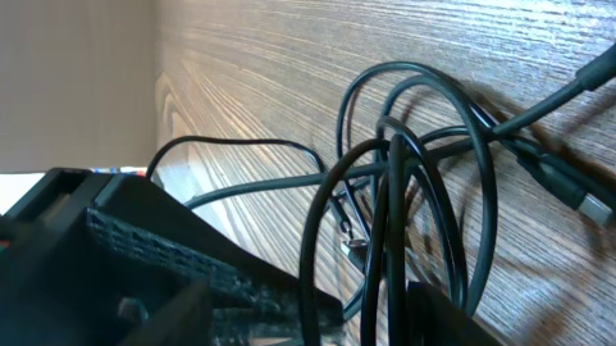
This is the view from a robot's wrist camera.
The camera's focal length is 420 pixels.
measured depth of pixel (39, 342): 112mm
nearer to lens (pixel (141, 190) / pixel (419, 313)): pixel (419, 313)
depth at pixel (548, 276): 129mm
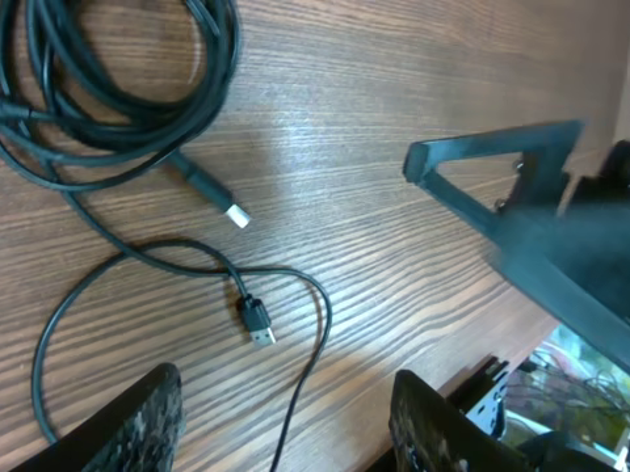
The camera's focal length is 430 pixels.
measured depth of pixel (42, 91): 149mm
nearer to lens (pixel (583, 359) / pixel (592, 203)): pixel (592, 203)
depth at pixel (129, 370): 196mm
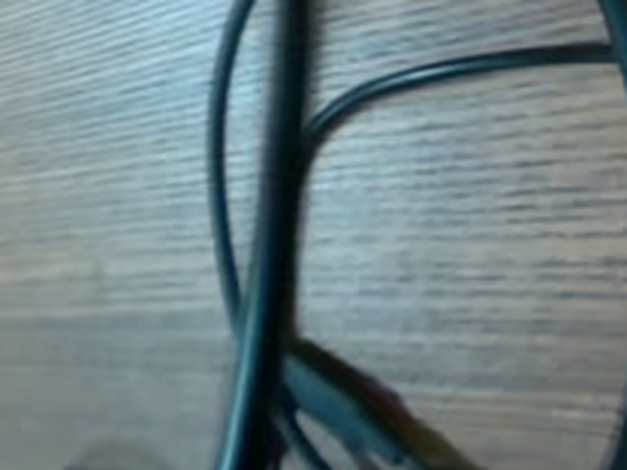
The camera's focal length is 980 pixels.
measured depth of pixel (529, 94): 189mm
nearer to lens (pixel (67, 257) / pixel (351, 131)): pixel (351, 131)
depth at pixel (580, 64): 184mm
